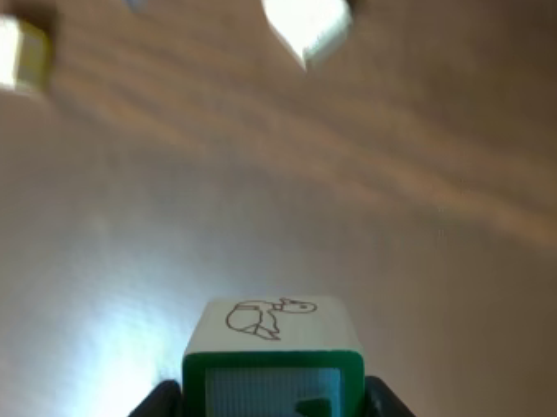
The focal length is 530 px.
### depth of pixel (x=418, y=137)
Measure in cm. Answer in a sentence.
Relative to the camera, pixel (x=418, y=137) sits at a depth of 28.1 cm.

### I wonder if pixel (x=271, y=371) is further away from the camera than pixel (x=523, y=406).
no

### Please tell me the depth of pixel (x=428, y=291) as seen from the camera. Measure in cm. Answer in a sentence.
The estimated depth of pixel (x=428, y=291) from the camera is 28.5 cm.

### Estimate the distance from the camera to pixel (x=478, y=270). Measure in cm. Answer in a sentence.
The camera sees pixel (x=478, y=270) at a depth of 28.3 cm.

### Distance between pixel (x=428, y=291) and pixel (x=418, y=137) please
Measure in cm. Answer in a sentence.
distance from pixel (x=428, y=291) to pixel (x=418, y=137) is roughly 8.2 cm

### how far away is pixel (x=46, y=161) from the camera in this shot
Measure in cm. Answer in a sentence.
The photo places pixel (x=46, y=161) at a depth of 29.4 cm.

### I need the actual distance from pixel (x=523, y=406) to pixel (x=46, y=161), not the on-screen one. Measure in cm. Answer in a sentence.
Pixel (x=523, y=406) and pixel (x=46, y=161) sit about 29.3 cm from each other.

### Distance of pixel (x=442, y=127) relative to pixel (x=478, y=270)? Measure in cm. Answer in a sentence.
The 3D distance between pixel (x=478, y=270) and pixel (x=442, y=127) comes to 7.7 cm.

